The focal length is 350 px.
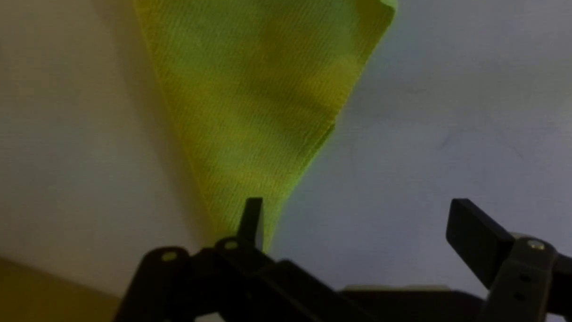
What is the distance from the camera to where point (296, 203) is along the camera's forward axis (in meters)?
0.195

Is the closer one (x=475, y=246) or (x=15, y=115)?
(x=475, y=246)

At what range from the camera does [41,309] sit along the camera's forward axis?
7.92 inches

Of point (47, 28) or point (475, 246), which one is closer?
point (475, 246)

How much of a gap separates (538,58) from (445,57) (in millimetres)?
47

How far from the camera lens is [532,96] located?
178mm

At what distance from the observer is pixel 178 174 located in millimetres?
190

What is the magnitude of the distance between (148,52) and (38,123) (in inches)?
2.79

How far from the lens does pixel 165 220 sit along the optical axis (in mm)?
198

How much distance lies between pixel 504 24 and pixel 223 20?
13.7 centimetres

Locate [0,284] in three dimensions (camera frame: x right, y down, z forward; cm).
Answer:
(-16.2, 7.0, 19.9)

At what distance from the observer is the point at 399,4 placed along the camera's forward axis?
0.543 feet

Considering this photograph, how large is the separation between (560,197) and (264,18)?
0.192 meters

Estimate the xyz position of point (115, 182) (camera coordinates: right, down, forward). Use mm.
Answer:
(-93, 12, 191)

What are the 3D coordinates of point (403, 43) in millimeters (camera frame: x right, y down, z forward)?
(58, -58, 170)

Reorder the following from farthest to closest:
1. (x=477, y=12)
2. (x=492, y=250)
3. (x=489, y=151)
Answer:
(x=489, y=151), (x=477, y=12), (x=492, y=250)

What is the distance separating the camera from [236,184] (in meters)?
0.185

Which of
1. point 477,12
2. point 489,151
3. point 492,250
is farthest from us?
point 489,151

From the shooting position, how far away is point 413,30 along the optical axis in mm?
169

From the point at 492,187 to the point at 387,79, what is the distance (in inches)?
3.45

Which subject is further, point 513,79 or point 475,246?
point 513,79

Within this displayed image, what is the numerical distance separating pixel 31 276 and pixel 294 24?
0.206 metres

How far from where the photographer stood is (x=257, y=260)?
0.345 ft
